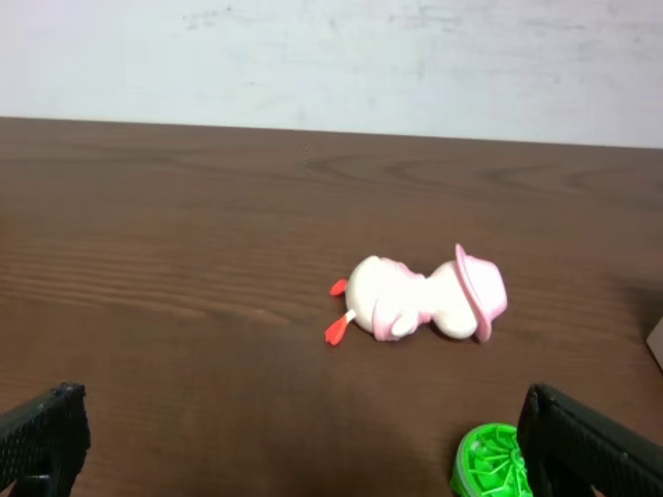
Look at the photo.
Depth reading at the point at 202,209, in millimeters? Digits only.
439
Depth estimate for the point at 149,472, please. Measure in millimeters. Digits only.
233
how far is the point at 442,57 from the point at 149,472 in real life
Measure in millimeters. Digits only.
505
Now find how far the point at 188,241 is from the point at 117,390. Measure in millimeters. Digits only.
157
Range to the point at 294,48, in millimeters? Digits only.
531
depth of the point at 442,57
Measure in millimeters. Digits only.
532
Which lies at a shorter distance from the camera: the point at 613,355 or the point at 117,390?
point at 117,390
